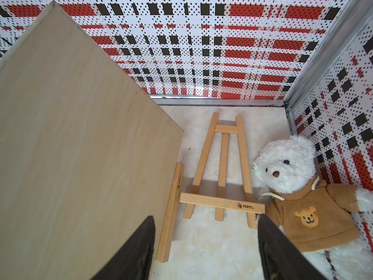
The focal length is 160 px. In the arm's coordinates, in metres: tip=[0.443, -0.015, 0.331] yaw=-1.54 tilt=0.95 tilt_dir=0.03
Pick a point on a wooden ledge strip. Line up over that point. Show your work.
Wooden ledge strip: at (172, 218)
Where the gripper would land: (203, 226)
Error right in the picture ≈ -0.070 m
Error up in the picture ≈ 0.013 m
Picture right, in the arm's axes = (cos(yaw), sin(yaw)) = (cos(-1.54), sin(-1.54)) = (0.031, -1.000)
Picture up, in the arm's axes = (-sin(yaw), cos(yaw)) = (1.000, 0.031)
Move = error right × picture right + error up × picture up = -0.070 × (0.031, -1.000) + 0.013 × (1.000, 0.031) = (0.011, 0.070) m
Target = tip + move = (0.443, -0.015) + (0.011, 0.070) = (0.454, 0.055) m
Length of the move = √(0.011² + 0.070²) = 0.071 m
Already lined up (within 0.02 m)? 0.071 ≥ 0.02, so no
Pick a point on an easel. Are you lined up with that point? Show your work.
Easel: at (222, 169)
Where the gripper would land: (203, 226)
Error right in the picture ≈ 0.048 m
Error up in the picture ≈ 0.126 m
Picture right, in the arm's axes = (cos(yaw), sin(yaw)) = (cos(-1.54), sin(-1.54)) = (0.031, -1.000)
Picture up, in the arm's axes = (-sin(yaw), cos(yaw)) = (1.000, 0.031)
Move = error right × picture right + error up × picture up = 0.048 × (0.031, -1.000) + 0.126 × (1.000, 0.031) = (0.127, -0.044) m
Target = tip + move = (0.443, -0.015) + (0.127, -0.044) = (0.570, -0.059) m
Length of the move = √(0.127² + (-0.044)²) = 0.134 m
Lined up (within 0.02 m)? 0.134 ≥ 0.02, so no
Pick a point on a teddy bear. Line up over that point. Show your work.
Teddy bear: at (288, 169)
Where the gripper would land: (203, 226)
Error right in the picture ≈ 0.178 m
Error up in the picture ≈ 0.101 m
Picture right, in the arm's axes = (cos(yaw), sin(yaw)) = (cos(-1.54), sin(-1.54)) = (0.031, -1.000)
Picture up, in the arm's axes = (-sin(yaw), cos(yaw)) = (1.000, 0.031)
Move = error right × picture right + error up × picture up = 0.178 × (0.031, -1.000) + 0.101 × (1.000, 0.031) = (0.107, -0.175) m
Target = tip + move = (0.443, -0.015) + (0.107, -0.175) = (0.550, -0.190) m
Length of the move = √(0.107² + (-0.175)²) = 0.205 m
Already lined up (within 0.02 m)? 0.205 ≥ 0.02, so no
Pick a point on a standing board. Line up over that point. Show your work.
Standing board: at (75, 145)
Where the gripper would land: (203, 226)
Error right in the picture ≈ -0.159 m
Error up in the picture ≈ 0.081 m
Picture right, in the arm's axes = (cos(yaw), sin(yaw)) = (cos(-1.54), sin(-1.54)) = (0.031, -1.000)
Picture up, in the arm's axes = (-sin(yaw), cos(yaw)) = (1.000, 0.031)
Move = error right × picture right + error up × picture up = -0.159 × (0.031, -1.000) + 0.081 × (1.000, 0.031) = (0.076, 0.162) m
Target = tip + move = (0.443, -0.015) + (0.076, 0.162) = (0.519, 0.147) m
Length of the move = √(0.076² + 0.162²) = 0.179 m
Already lined up (within 0.02 m)? 0.179 ≥ 0.02, so no
